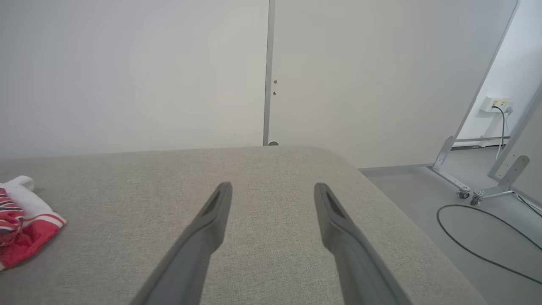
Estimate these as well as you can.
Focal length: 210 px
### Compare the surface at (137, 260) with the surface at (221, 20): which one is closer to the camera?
the surface at (137, 260)

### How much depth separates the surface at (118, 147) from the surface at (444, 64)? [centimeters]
11.9 cm

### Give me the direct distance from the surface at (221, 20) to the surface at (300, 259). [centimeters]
57.5 cm

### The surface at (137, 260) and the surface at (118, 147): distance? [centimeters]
52.5 cm

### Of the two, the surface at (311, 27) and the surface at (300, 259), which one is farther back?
the surface at (311, 27)

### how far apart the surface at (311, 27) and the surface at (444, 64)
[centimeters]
54.4 cm

